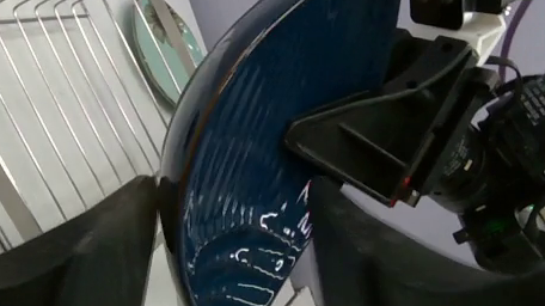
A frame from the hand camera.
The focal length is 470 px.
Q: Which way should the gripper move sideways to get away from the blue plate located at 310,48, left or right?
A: Left.
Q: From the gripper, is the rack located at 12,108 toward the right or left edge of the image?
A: Left.
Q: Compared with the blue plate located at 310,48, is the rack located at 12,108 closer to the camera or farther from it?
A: Farther.
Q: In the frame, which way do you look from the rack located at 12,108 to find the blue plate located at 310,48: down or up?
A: Up.
